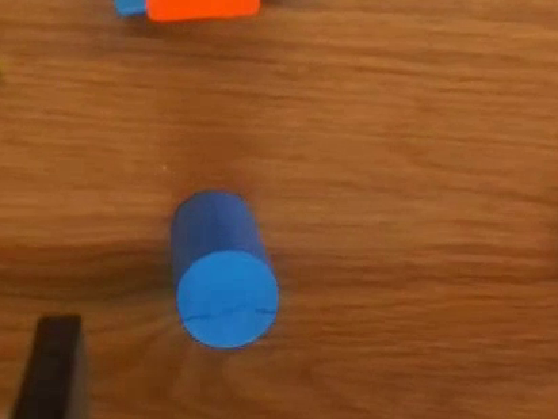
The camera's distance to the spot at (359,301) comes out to thirty-six centimetres.
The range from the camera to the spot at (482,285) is thirty-six centimetres.
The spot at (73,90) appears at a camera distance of thirty-two centimetres.
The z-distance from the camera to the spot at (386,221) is thirty-five centimetres.
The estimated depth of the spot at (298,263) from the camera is thirty-five centimetres.
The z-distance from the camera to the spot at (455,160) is thirty-five centimetres.
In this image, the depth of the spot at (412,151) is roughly thirty-four centimetres.
